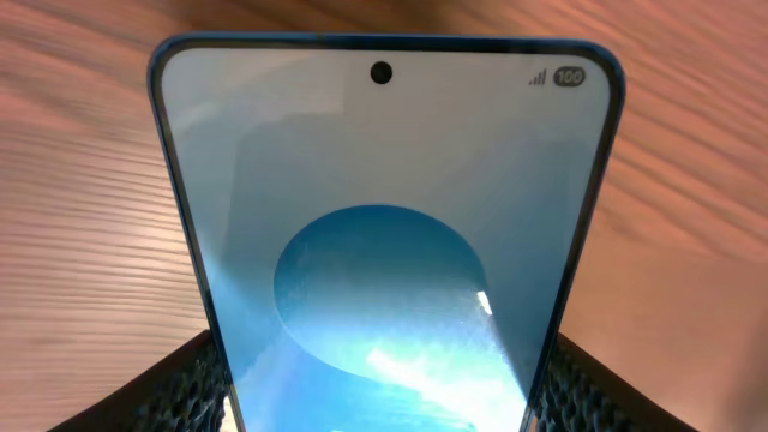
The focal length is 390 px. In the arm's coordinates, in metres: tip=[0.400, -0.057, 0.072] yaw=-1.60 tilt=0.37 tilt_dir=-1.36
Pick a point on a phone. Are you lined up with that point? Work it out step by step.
Phone: pixel (388, 160)
Spot straight below the gripper: (382, 354)
Gap right in the image ≈ -0.003 m
Gap up in the image ≈ 0.051 m
Image right, in the arm's axes = (cos(yaw), sin(yaw)) = (cos(-1.60), sin(-1.60)) = (-0.029, -1.000)
Image up, in the arm's axes = (-sin(yaw), cos(yaw)) = (1.000, -0.029)
Move = gap right * image right + gap up * image up = -0.003 * (-0.029, -1.000) + 0.051 * (1.000, -0.029) = (0.051, 0.002) m
Target = tip + move = (0.400, -0.057) + (0.051, 0.002) = (0.451, -0.055) m
Length of the move = sqrt(0.051^2 + 0.002^2) = 0.051 m
Lined up (within 0.02 m)? 0.051 >= 0.02, so no
